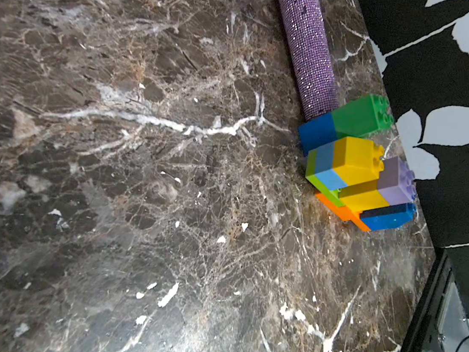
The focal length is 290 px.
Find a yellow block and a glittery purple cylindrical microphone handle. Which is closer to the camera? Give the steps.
Yellow block: pixel (357, 154), depth ≈ 26.3 cm
Glittery purple cylindrical microphone handle: pixel (314, 96), depth ≈ 30.7 cm
Compare the depths: 26.3 < 30.7
Answer: yellow block
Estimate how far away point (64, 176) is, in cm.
15.6
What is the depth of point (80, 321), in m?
0.15
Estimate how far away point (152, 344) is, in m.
0.17
